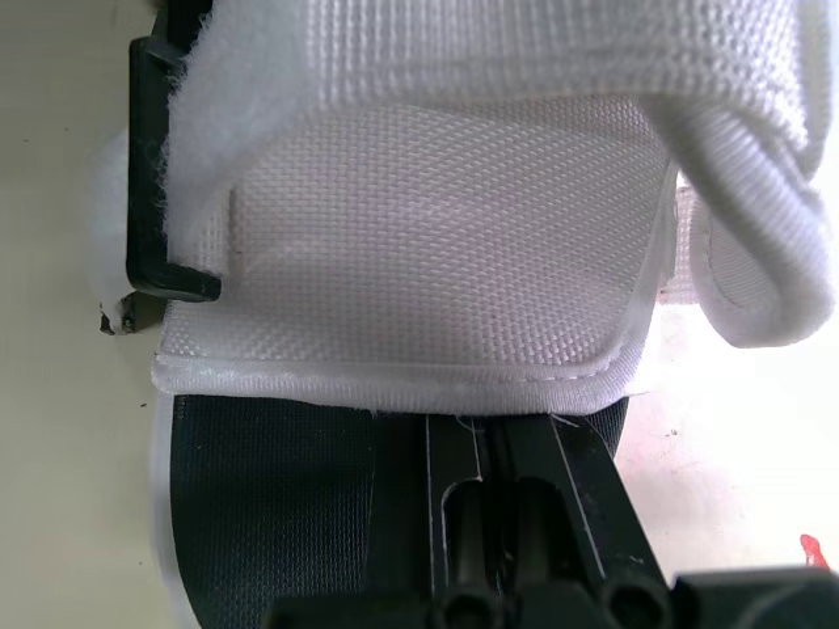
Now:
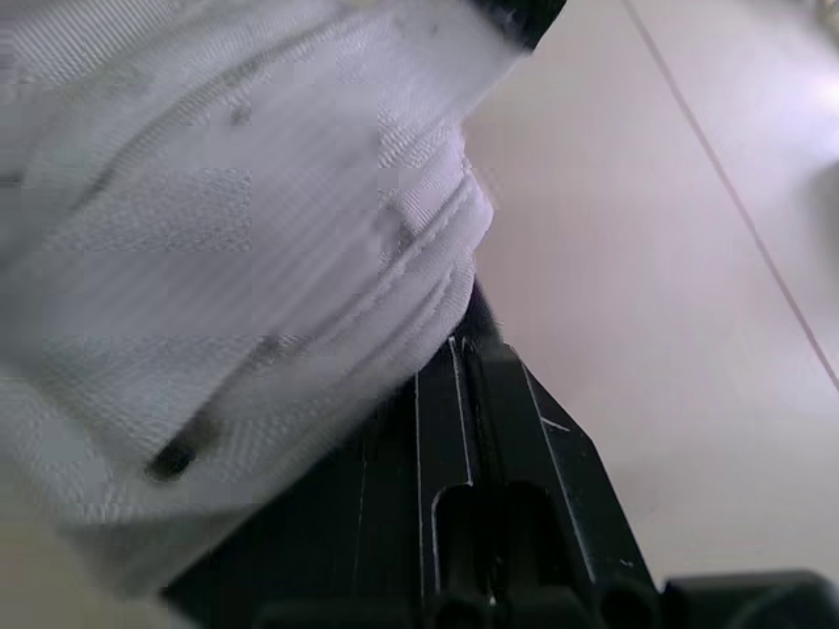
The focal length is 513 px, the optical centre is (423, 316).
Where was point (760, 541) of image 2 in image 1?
out of view
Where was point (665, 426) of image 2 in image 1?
out of view
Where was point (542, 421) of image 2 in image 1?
on the gripper
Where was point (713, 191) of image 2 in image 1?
out of view
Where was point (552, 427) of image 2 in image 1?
on the gripper
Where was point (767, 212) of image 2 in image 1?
out of view
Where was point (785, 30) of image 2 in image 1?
out of view
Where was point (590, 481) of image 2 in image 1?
on the gripper
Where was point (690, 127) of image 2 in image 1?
out of view
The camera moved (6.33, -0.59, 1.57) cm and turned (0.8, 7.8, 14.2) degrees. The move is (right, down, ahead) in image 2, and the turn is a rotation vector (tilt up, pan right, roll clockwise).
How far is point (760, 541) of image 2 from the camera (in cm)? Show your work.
In image 1: out of view, so can't triangulate
Depth by eye ≈ 13.9 cm
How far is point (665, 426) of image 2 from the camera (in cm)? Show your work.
In image 1: out of view, so can't triangulate
Depth by eye ≈ 14.4 cm
